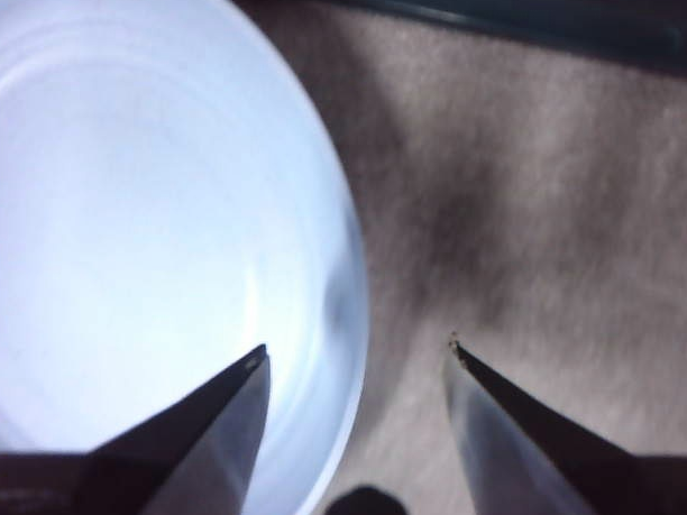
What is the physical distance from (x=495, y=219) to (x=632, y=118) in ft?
0.13

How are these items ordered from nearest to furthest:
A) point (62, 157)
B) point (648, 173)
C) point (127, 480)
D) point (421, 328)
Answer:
1. point (127, 480)
2. point (648, 173)
3. point (421, 328)
4. point (62, 157)

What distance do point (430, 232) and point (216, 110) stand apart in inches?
2.96

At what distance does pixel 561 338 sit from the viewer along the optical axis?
136 millimetres

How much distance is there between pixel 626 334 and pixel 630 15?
0.258ft

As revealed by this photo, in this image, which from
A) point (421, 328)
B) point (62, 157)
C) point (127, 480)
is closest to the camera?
point (127, 480)

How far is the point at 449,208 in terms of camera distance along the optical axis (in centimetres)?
14.0

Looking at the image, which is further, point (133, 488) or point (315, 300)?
point (315, 300)

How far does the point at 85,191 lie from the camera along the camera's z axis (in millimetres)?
174

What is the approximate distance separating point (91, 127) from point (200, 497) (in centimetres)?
13.1

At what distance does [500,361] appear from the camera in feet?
0.46

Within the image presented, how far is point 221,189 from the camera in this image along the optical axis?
0.523ft

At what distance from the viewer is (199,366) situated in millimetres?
171

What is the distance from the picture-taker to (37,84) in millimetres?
174

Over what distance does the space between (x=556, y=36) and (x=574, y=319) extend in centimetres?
7.2

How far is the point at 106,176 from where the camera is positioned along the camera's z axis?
0.17 meters

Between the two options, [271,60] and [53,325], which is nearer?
[271,60]

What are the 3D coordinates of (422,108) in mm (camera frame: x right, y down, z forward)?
(22, -41, 138)

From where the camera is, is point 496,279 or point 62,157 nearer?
point 496,279

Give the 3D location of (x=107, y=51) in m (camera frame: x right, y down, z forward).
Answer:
(-0.075, -0.066, 0.164)

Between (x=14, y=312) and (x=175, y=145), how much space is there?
0.304ft

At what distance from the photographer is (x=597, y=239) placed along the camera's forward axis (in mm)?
130

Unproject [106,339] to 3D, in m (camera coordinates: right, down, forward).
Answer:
(-0.083, 0.029, 0.180)
